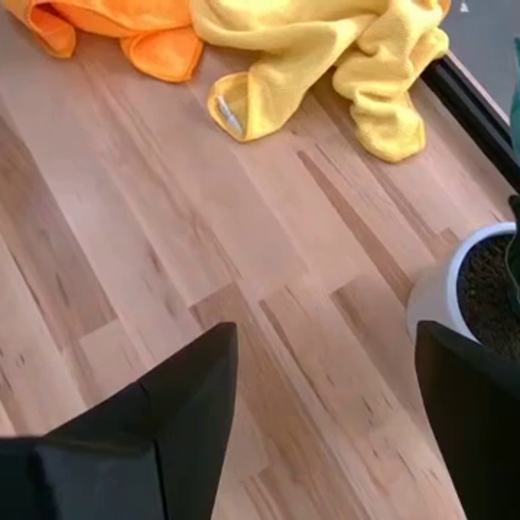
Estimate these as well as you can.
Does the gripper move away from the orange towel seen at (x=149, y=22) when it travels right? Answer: yes
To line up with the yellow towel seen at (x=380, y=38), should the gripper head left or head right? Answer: right
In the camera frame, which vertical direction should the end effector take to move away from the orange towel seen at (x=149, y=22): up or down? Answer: down
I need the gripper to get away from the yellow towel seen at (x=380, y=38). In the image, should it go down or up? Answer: down
